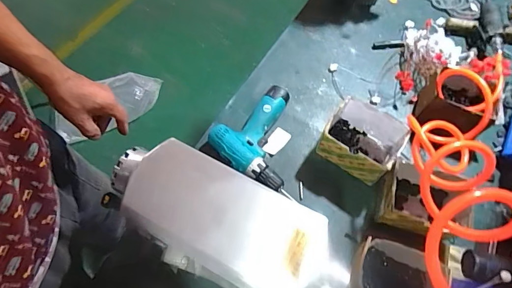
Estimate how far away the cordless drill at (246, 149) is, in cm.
76.8
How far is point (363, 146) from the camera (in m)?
0.691
